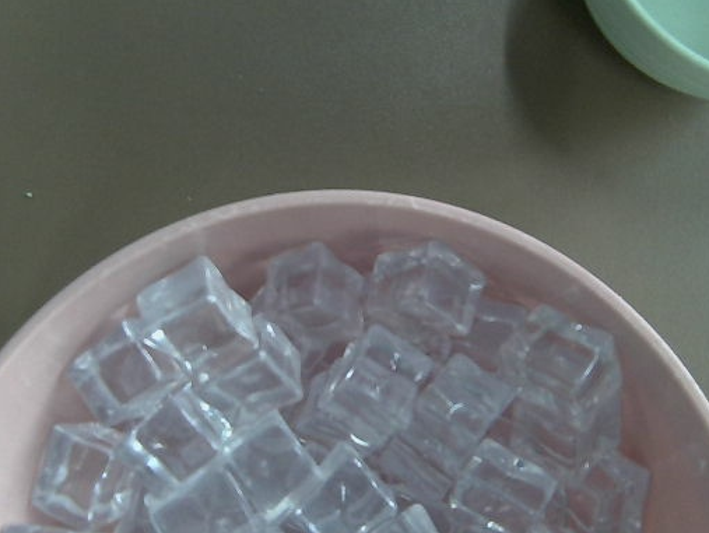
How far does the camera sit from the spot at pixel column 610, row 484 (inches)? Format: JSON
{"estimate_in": 7.1}
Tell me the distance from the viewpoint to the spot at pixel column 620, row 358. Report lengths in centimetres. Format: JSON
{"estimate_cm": 17.1}
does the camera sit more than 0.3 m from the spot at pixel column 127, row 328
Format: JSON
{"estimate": false}
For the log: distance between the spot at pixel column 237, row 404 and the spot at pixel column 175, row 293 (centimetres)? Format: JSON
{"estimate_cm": 3.7}
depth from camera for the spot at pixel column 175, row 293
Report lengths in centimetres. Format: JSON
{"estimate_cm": 18.0}
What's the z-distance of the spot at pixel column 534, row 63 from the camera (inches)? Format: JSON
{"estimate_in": 10.4}
